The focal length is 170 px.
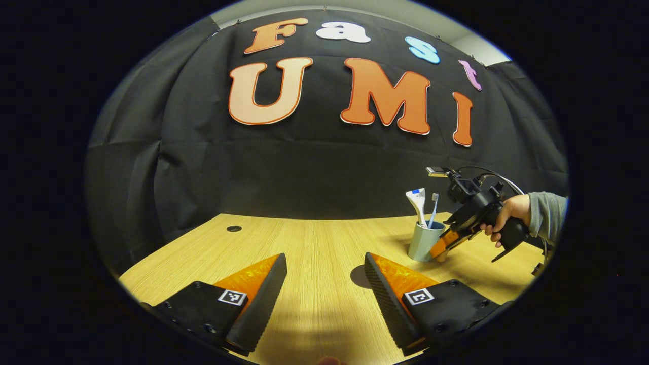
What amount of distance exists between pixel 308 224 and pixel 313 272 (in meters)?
0.281

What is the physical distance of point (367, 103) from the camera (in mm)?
480

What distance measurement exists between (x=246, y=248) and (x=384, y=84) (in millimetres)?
774

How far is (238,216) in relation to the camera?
0.594 meters

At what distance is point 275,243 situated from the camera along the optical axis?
0.446 meters

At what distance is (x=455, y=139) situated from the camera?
1.762 feet

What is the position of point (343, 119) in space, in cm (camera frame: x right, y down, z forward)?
(5.8, -25.3, 49.3)

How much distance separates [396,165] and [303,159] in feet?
1.130

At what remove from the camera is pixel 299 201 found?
58.8cm

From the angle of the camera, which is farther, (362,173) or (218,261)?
(362,173)

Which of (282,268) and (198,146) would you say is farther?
(198,146)

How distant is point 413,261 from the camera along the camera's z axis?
13.74 inches

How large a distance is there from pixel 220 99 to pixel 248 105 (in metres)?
0.142

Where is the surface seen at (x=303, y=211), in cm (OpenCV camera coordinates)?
(-8.3, 10.3, 60.3)

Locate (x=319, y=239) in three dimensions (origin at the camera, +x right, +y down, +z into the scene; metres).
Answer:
(-0.020, 0.188, 0.494)

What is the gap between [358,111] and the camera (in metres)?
0.488

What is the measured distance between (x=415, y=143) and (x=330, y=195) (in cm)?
41.2

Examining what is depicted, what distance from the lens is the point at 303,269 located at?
334 mm

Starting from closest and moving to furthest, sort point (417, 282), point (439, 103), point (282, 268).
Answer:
point (417, 282), point (282, 268), point (439, 103)

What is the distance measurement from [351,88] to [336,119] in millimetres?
149

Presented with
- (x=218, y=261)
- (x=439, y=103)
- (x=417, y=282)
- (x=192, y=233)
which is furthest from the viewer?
(x=439, y=103)

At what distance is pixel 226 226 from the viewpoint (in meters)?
0.506
